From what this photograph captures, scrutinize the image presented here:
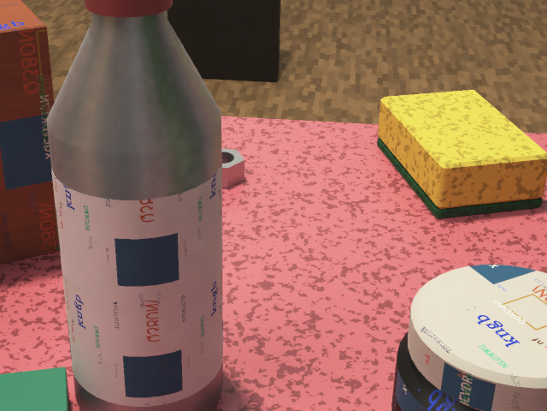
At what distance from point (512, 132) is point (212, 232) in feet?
0.887

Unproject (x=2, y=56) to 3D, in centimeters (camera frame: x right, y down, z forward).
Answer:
(-12.6, -6.9, 43.0)

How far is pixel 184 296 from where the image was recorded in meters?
0.346

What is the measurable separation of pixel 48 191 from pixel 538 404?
0.958 ft

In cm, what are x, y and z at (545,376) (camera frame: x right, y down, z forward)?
(7.5, 4.7, 25.7)

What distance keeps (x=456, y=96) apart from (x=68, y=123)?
0.344m

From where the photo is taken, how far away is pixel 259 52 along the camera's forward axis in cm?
234.7

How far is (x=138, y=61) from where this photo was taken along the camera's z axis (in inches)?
12.25

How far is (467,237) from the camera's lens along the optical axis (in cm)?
51.4

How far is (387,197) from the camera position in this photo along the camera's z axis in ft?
1.814

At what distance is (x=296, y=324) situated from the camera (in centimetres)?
43.9

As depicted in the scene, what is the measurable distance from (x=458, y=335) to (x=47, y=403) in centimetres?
17.2

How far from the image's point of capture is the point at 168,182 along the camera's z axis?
32.1 centimetres

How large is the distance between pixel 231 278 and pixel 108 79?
183 mm

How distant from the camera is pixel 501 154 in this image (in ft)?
1.730

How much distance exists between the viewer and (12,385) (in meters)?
0.370

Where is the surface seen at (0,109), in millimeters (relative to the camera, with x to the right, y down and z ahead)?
(-130, -46, 441)

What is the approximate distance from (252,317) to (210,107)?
0.143m
